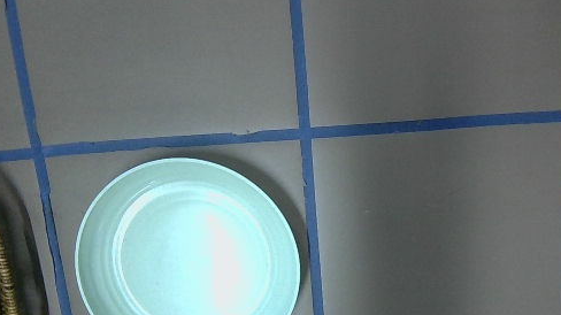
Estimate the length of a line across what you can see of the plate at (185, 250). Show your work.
Actual size: about 19.6 cm
Edge pixels: (76, 270), (298, 256)
Size in pixels = sqrt((298 - 76)^2 + (270 - 256)^2) = 222 px
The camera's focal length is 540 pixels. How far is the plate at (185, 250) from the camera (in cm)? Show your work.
Depth = focal length * actual size / size in pixels = 540 * 19.6 / 222 = 47.7 cm
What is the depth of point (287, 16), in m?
0.445
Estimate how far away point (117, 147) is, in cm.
47.0
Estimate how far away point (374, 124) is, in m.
0.466
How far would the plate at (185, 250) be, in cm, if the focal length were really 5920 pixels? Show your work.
Depth = focal length * actual size / size in pixels = 5920 * 19.6 / 222 = 522.7 cm
